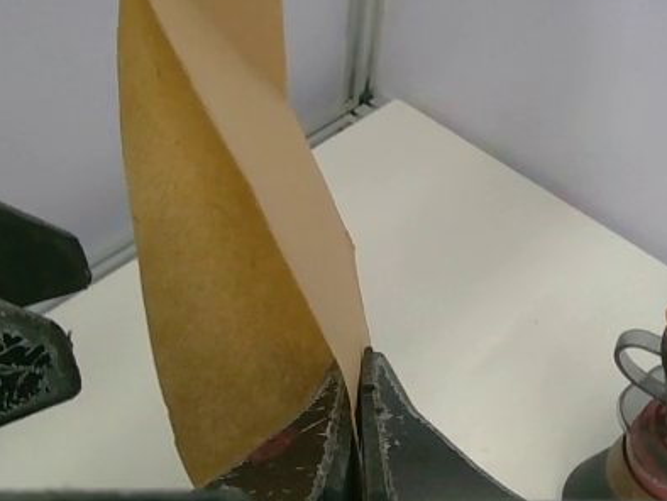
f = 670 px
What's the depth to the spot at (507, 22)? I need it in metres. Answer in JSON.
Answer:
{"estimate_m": 0.702}
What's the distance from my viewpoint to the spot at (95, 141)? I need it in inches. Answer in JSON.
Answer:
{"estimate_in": 25.2}
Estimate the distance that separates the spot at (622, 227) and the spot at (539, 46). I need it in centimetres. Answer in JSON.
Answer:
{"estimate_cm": 22.0}
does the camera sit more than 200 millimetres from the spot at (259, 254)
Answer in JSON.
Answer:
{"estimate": false}
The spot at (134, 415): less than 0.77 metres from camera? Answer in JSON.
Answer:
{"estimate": true}
